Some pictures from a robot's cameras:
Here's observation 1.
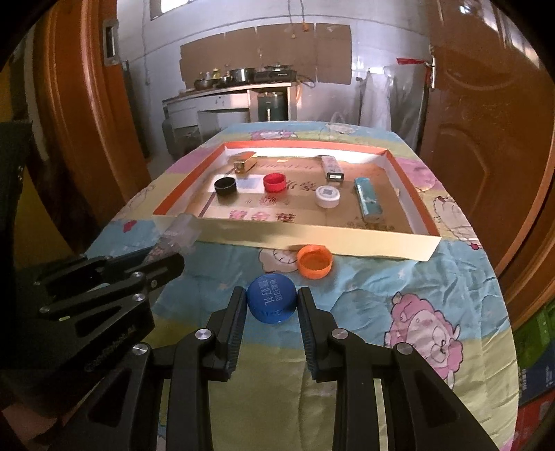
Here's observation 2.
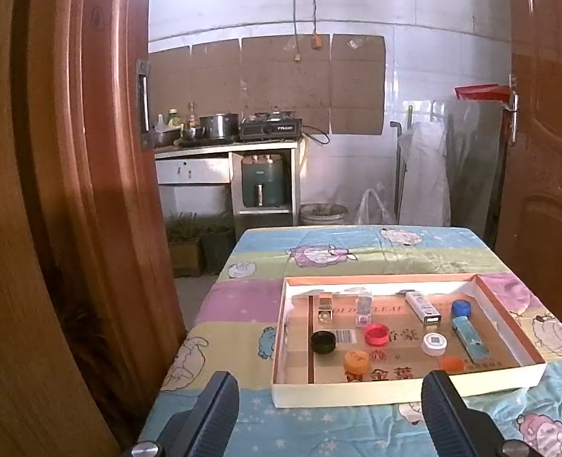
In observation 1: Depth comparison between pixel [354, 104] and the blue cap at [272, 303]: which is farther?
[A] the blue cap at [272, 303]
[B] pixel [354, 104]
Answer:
[B] pixel [354, 104]
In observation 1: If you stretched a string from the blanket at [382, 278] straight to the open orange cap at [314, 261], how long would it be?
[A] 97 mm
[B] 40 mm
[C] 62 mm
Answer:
[C] 62 mm
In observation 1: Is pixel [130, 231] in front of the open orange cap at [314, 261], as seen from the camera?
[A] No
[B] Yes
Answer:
[A] No
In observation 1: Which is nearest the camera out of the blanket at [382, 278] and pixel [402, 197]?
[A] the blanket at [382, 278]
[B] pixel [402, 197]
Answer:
[A] the blanket at [382, 278]
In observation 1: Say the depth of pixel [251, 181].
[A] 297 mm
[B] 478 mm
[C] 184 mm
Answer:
[A] 297 mm
